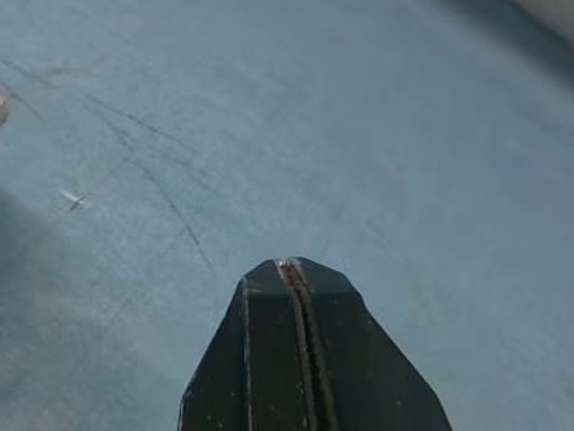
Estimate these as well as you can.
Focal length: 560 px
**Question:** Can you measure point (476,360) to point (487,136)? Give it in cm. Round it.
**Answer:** 16 cm

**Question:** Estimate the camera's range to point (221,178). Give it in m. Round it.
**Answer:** 0.22 m

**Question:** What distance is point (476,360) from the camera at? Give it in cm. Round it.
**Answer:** 22 cm

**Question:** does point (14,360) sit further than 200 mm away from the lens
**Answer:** no

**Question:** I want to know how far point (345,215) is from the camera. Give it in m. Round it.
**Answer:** 0.24 m

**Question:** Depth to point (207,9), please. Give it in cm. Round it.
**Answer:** 29 cm

